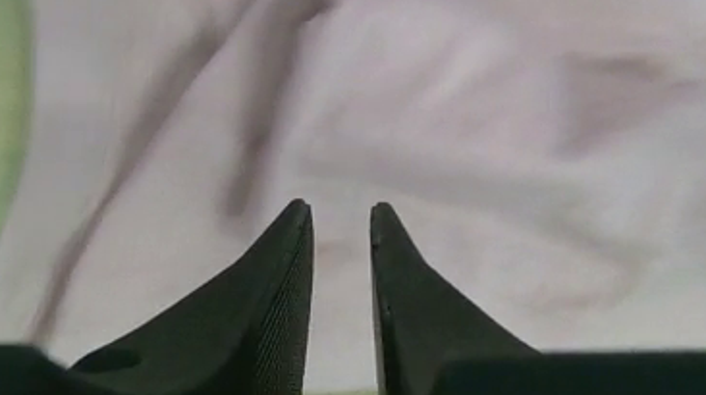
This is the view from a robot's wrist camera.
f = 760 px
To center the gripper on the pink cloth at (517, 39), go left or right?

right

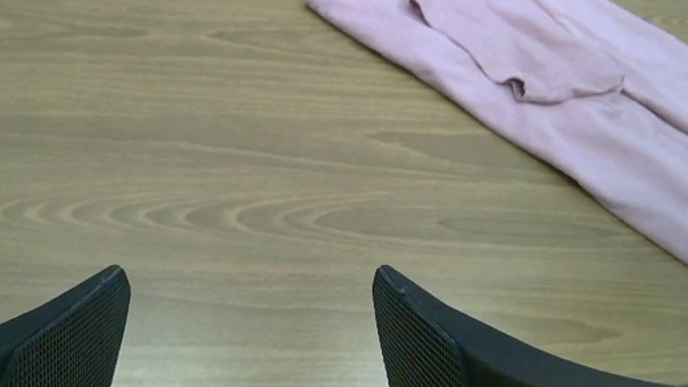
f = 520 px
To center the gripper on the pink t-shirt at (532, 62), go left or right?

right

